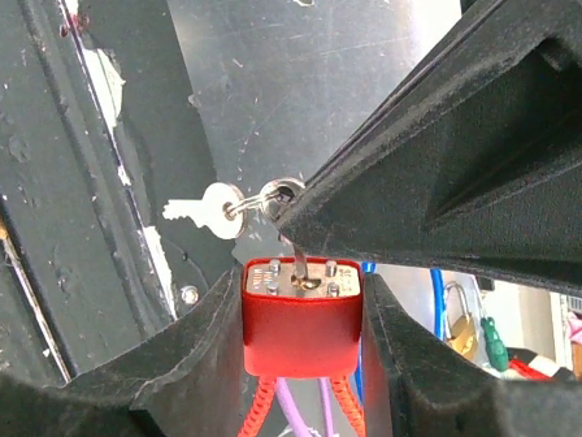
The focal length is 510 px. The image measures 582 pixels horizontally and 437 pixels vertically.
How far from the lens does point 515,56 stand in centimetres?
7.2

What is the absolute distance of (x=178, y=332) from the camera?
0.328ft

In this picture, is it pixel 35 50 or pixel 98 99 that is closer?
pixel 35 50

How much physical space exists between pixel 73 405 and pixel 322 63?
0.402m

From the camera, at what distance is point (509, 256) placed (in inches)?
4.20

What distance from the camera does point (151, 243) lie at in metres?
0.293

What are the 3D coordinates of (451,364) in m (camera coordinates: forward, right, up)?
(0.080, 0.026, -0.024)

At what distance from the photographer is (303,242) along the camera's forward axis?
12.4 centimetres

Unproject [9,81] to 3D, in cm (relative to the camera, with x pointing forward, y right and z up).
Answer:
(24.3, -12.9, 6.3)

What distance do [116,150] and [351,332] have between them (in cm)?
19.1

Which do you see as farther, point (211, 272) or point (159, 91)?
point (211, 272)

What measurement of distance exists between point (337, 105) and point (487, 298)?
1.334 ft

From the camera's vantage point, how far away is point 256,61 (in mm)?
359

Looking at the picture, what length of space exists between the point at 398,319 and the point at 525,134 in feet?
0.144

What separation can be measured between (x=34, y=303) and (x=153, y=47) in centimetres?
15.2

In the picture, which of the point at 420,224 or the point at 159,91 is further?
the point at 159,91

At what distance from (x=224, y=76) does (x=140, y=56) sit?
0.062 meters

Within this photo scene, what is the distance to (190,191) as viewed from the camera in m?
0.315

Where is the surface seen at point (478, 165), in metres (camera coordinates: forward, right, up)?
(0.097, 0.037, 0.010)

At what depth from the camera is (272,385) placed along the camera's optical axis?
0.526ft

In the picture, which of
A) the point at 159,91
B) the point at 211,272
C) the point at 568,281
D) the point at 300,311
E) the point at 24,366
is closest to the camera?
the point at 568,281

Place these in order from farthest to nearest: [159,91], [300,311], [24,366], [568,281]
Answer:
[159,91] > [24,366] > [300,311] > [568,281]

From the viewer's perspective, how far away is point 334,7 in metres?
0.430
